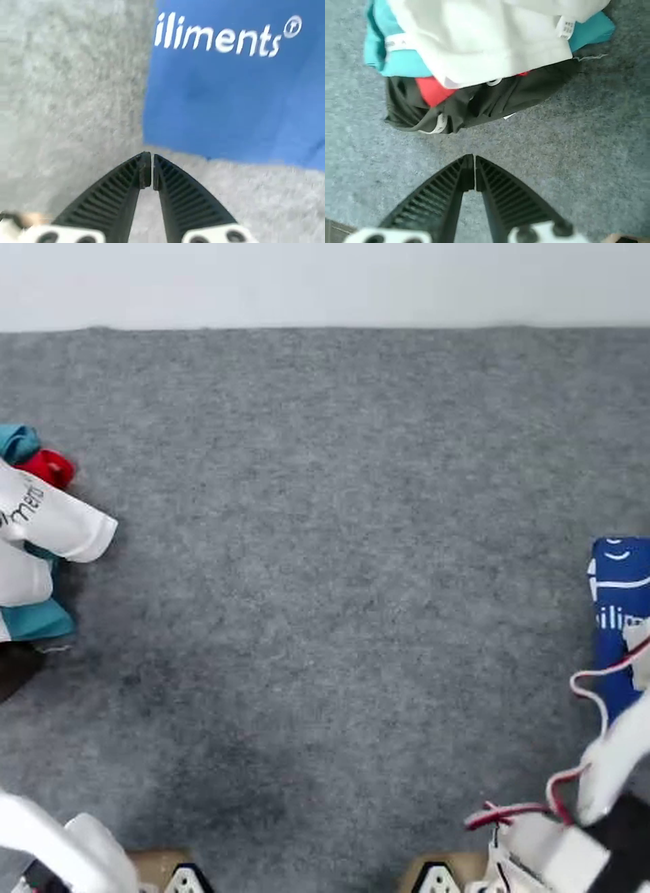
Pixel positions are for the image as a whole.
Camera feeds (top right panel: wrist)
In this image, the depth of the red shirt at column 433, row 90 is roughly 136mm.
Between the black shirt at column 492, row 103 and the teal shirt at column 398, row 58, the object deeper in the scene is the black shirt.
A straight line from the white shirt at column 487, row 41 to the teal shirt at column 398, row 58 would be 74mm long.
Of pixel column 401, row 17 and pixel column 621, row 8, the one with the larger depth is pixel column 621, row 8.
